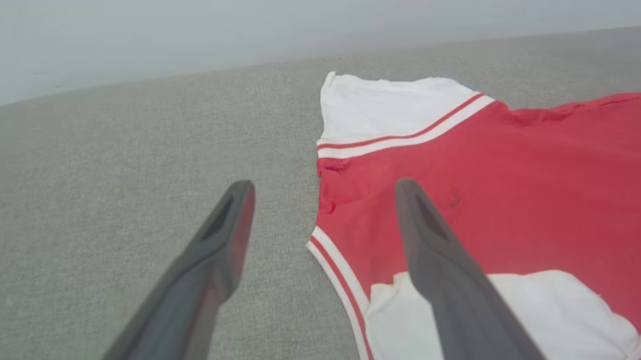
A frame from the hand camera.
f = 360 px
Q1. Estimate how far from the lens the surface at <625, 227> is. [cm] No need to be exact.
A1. Around 23 cm.

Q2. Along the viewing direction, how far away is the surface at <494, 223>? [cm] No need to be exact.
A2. Around 24 cm.

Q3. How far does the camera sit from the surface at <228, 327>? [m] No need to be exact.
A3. Around 0.21 m.

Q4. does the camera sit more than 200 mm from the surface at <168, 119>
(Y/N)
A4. Y.

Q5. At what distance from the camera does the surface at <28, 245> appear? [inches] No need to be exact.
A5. Around 10 in.

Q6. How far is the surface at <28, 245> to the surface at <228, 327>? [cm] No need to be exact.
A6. Around 16 cm.

